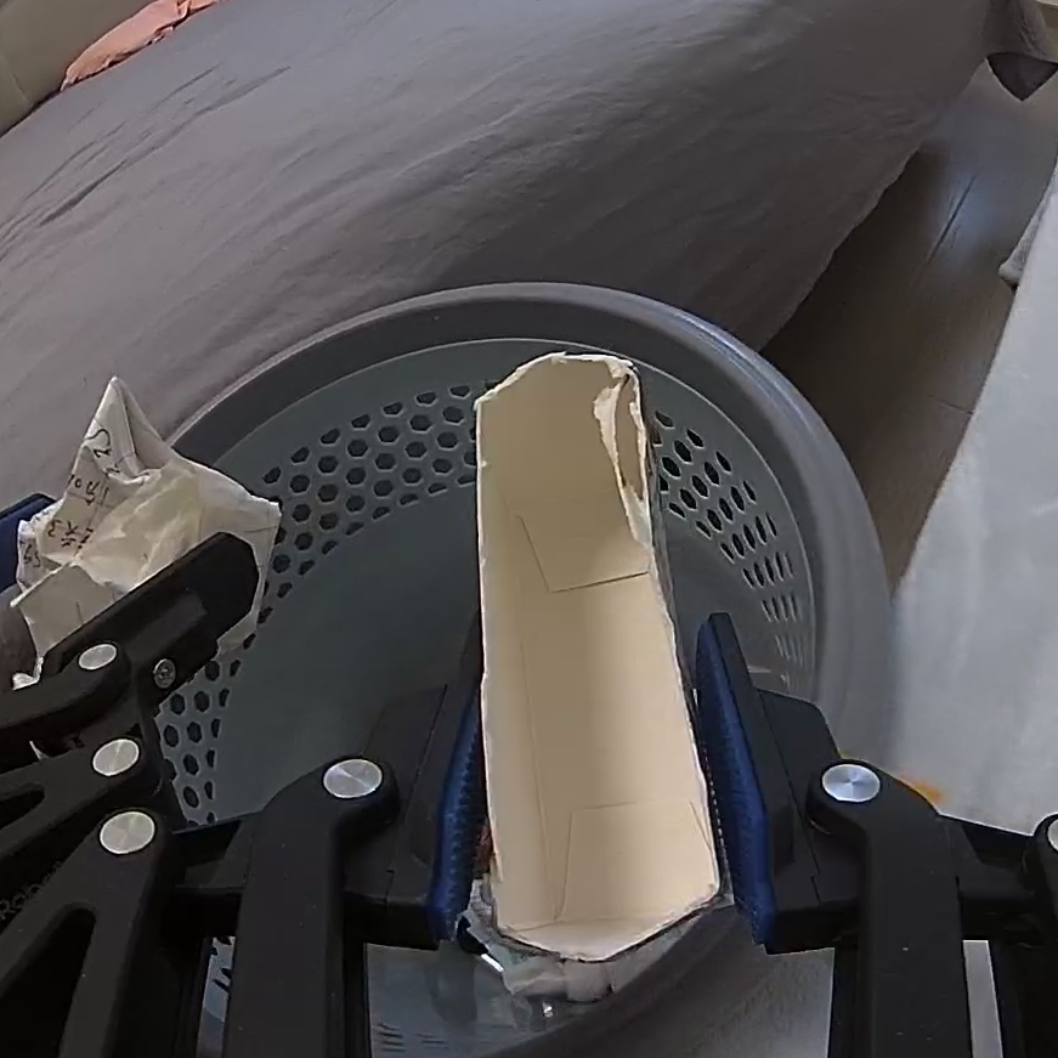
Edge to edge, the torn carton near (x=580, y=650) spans 2.6 centimetres.
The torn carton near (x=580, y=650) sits 9.4 centimetres from the camera.
